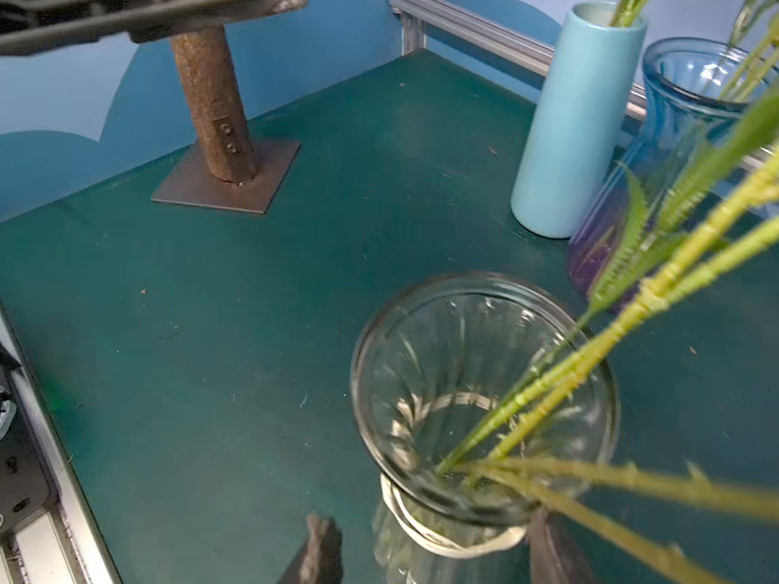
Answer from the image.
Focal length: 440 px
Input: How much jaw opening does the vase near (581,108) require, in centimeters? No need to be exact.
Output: Roughly 8 cm.
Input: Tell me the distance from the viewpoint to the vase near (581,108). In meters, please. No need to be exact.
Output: 0.41 m.
